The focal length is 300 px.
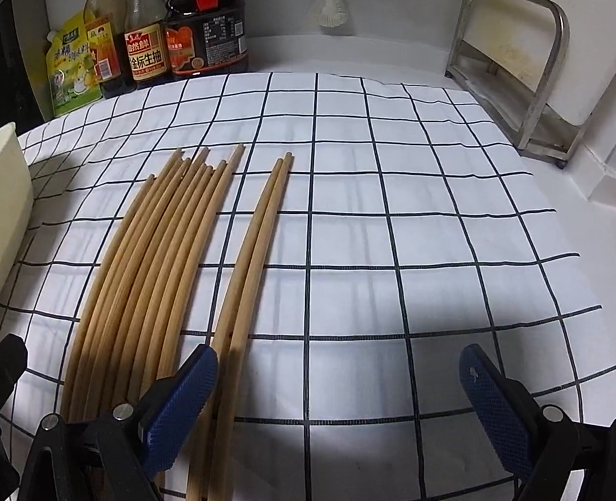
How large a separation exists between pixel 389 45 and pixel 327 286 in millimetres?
378

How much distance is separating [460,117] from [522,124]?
6.2 cm

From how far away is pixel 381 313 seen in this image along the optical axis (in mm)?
137

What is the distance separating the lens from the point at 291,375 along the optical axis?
121mm

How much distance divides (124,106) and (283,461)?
14.25 inches

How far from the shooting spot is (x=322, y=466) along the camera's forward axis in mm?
96

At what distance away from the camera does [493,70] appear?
330 mm

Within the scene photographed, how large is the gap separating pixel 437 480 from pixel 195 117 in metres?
0.320

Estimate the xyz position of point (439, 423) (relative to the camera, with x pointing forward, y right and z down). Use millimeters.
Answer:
(103, 54, 73)

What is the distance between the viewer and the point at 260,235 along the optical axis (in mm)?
163

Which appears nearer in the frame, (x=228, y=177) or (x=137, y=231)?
(x=137, y=231)

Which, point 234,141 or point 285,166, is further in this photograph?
point 234,141

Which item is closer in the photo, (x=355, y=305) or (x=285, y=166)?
(x=355, y=305)

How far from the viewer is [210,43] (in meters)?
0.267

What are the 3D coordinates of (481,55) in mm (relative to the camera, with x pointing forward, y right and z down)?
(321, 245, -298)

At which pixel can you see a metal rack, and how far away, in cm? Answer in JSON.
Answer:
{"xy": [513, 70], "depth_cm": 21.4}

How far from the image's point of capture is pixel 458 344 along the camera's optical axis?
0.124 m

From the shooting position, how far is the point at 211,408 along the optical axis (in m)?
0.110
